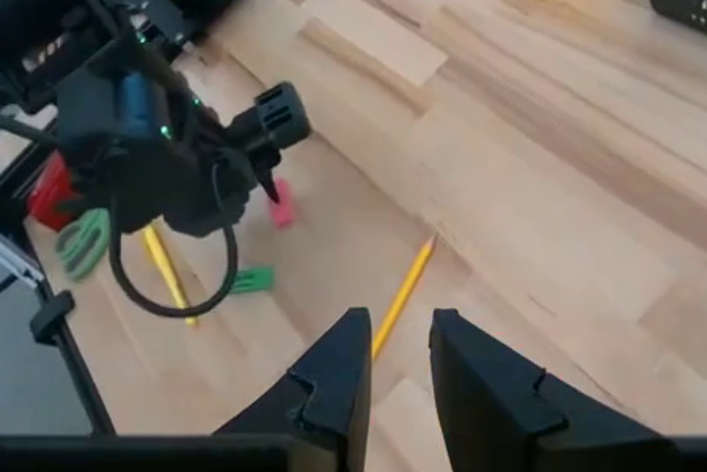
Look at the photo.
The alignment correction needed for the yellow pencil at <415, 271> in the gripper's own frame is 0.036 meters to the right and 0.111 meters down.
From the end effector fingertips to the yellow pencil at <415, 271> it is 0.305 meters.
